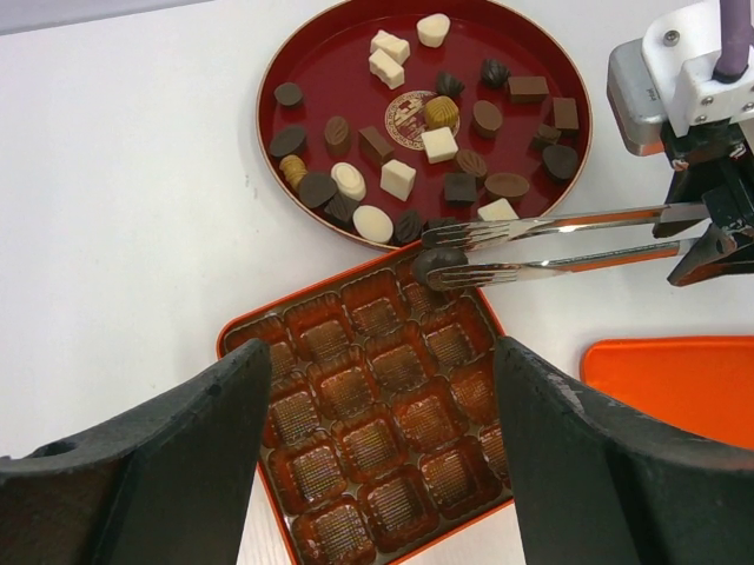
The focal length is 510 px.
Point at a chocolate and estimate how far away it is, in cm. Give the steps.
Pixel: (336, 130)
Endpoints: (334, 116), (340, 156)
Size in the image = √((340 − 334)² + (156 − 116)²) = 40 px
Physical size ≈ 3.7 cm
Distance from the camera = focal length × physical size / size in the image = 510 × 3.7 / 40 = 47.2 cm
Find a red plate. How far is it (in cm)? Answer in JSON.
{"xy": [322, 58], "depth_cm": 50.4}
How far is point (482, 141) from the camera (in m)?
0.465
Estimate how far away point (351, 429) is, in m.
0.336
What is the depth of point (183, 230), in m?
0.436
